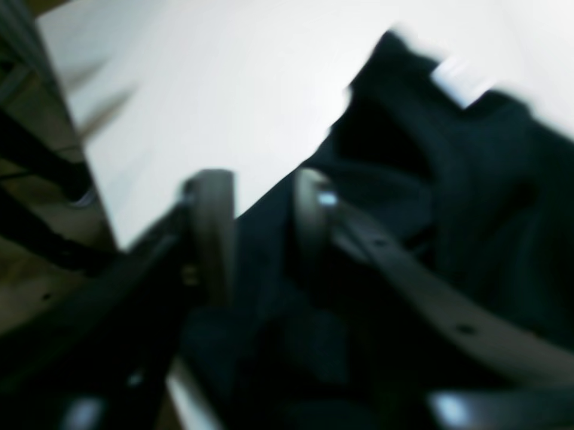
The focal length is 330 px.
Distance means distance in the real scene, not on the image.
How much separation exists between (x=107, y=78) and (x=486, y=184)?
1.176 ft

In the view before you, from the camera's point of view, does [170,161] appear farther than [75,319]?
Yes

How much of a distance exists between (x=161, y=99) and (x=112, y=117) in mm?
51

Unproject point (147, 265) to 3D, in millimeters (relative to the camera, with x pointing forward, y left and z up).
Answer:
(74, 33, -12)

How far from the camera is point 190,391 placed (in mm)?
198

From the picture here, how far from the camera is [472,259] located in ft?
0.713

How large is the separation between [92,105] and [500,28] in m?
0.399

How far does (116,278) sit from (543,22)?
0.416m

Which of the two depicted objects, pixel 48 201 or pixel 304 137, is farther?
pixel 48 201

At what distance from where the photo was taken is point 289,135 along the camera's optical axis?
28.3 cm

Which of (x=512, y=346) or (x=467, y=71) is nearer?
(x=512, y=346)

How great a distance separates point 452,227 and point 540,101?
153mm

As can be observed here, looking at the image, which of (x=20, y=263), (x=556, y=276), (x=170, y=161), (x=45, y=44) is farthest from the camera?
(x=20, y=263)

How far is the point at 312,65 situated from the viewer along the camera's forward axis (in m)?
0.315

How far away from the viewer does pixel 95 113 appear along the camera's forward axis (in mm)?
311

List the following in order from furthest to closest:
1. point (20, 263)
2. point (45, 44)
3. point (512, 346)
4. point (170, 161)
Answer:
point (20, 263), point (45, 44), point (170, 161), point (512, 346)

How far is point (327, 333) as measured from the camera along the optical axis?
186 mm

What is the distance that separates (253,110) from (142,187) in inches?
4.70

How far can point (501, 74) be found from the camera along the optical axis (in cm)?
29.3

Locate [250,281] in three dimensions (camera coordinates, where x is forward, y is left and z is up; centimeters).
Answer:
(21.4, 2.4, -4.4)

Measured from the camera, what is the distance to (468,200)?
0.225 metres

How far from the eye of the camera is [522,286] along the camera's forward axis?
20.3cm

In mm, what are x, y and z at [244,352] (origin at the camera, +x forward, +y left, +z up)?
(185, 24, -78)
